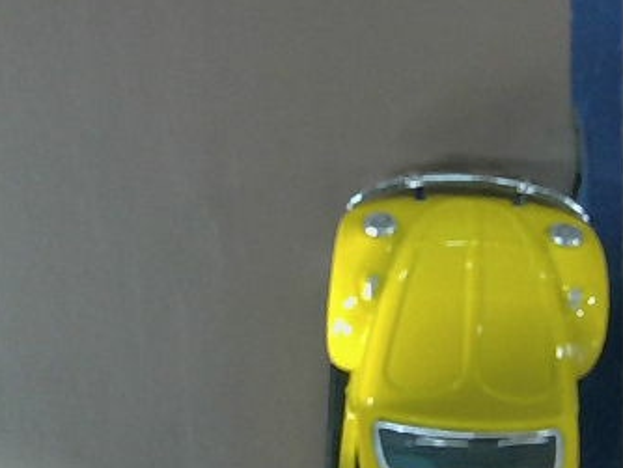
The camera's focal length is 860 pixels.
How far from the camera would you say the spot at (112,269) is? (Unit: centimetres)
approximately 16.8 cm

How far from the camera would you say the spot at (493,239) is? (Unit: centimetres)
approximately 13.8 cm

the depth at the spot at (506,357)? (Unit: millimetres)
approximately 132 mm

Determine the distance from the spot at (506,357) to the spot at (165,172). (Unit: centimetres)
approximately 7.3 cm

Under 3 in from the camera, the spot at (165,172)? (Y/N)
N

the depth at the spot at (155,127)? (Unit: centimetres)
approximately 16.4 cm

